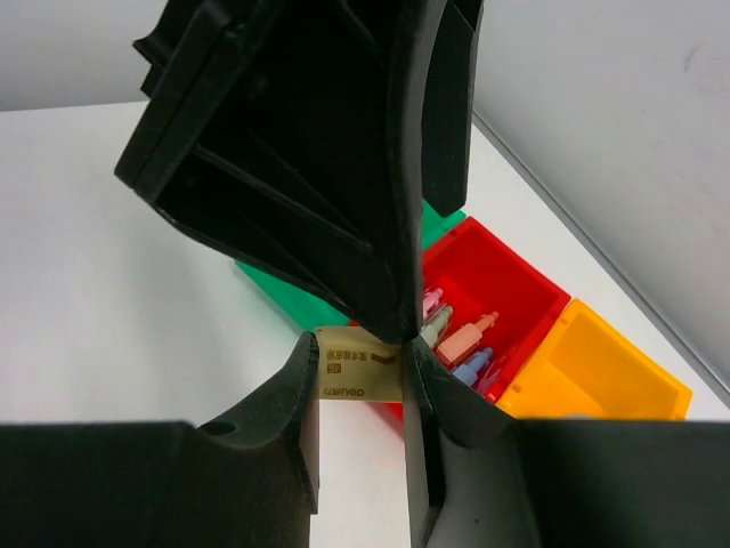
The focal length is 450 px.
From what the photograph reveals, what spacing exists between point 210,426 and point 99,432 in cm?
4.4

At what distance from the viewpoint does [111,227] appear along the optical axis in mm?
417

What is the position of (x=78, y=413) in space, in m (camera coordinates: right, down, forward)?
(-0.209, 0.098, 0.317)

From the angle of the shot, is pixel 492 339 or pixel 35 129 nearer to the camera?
pixel 492 339

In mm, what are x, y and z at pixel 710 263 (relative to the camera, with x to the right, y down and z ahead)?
(393, -16, 513)

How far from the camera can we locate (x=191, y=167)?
10.5 centimetres

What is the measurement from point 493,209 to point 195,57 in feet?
1.71

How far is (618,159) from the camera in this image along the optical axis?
1.886ft

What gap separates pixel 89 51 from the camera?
56.3cm

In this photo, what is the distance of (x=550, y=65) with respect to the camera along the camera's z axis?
0.62 metres

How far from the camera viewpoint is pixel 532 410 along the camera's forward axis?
400 millimetres

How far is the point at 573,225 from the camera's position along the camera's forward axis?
2.012ft

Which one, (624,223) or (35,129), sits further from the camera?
(624,223)

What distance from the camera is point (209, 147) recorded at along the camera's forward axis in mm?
93

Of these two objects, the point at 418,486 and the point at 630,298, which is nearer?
the point at 418,486

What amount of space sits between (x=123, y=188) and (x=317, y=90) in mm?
435

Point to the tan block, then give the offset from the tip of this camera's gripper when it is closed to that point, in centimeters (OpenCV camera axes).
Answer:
(354, 364), offset (-0.3, 0.3, -1.2)

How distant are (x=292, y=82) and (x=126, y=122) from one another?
513 mm

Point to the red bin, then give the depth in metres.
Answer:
(520, 283), 0.409 metres
